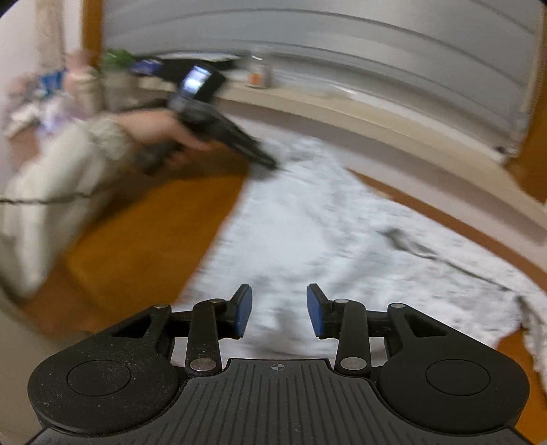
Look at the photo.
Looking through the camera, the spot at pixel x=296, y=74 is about 17 in away.
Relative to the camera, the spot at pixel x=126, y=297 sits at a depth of 8 in.
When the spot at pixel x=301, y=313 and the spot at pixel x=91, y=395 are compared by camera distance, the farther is the spot at pixel x=301, y=313.
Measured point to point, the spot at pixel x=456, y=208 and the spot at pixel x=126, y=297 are 19 in apart.
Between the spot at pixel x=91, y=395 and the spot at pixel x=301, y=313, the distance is 8 in.
